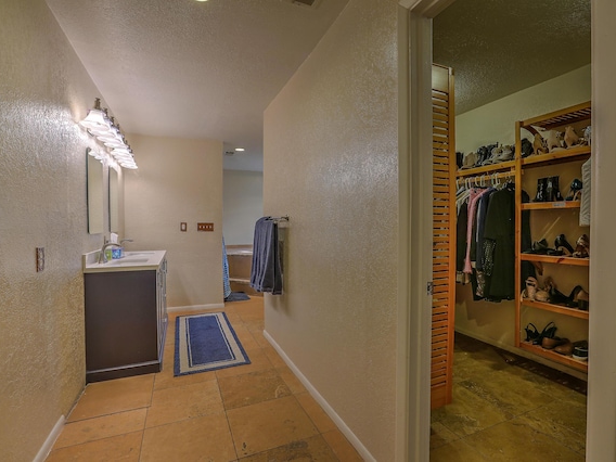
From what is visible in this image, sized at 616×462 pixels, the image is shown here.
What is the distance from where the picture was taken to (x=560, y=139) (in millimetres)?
2378

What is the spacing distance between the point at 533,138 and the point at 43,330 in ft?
12.3

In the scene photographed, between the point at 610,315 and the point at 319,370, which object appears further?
the point at 319,370

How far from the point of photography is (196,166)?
4538 millimetres

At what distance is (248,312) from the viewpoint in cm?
440

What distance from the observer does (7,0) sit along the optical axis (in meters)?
1.40

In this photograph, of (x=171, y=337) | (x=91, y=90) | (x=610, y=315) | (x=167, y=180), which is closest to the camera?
(x=610, y=315)

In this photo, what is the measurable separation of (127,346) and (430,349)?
2.34m

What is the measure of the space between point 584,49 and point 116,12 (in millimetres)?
2965

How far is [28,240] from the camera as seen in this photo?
159 centimetres

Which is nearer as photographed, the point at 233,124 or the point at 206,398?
the point at 206,398

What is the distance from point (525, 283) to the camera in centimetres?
268

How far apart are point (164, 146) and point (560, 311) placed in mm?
4623

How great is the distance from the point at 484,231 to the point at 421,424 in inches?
78.3

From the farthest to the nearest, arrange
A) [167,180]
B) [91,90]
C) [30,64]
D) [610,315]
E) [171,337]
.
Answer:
[167,180]
[171,337]
[91,90]
[30,64]
[610,315]

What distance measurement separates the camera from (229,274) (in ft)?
19.3

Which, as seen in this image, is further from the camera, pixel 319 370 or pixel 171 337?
pixel 171 337

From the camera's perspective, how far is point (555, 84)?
8.50 feet

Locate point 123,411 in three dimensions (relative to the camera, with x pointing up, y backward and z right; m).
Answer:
(-1.15, -2.13, -1.18)

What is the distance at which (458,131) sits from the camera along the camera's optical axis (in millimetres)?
3533

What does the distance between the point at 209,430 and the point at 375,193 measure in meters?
1.64

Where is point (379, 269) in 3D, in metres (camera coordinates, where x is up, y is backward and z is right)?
(-0.18, -1.52, 0.34)

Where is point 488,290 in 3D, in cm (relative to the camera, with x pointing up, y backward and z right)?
(-51, -276, 156)
